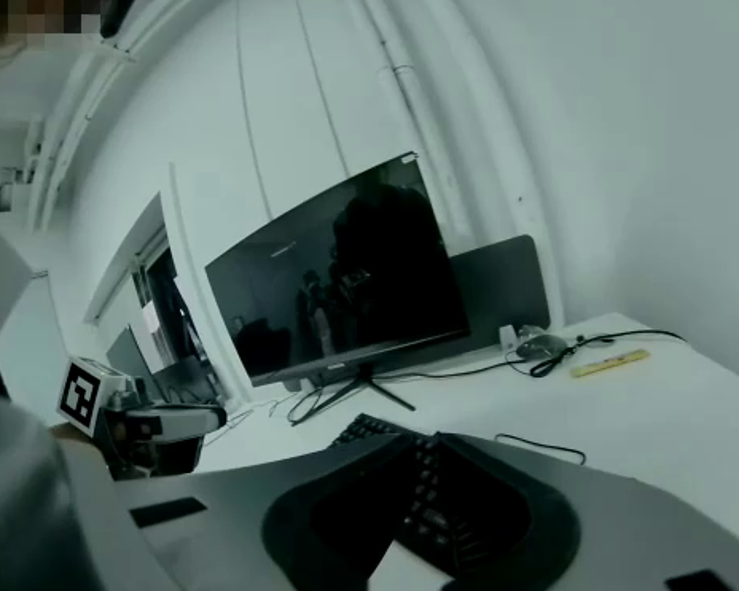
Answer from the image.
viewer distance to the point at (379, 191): 0.450 m
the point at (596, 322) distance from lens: 0.418 m
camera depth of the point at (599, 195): 0.427 m
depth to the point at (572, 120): 0.418 m
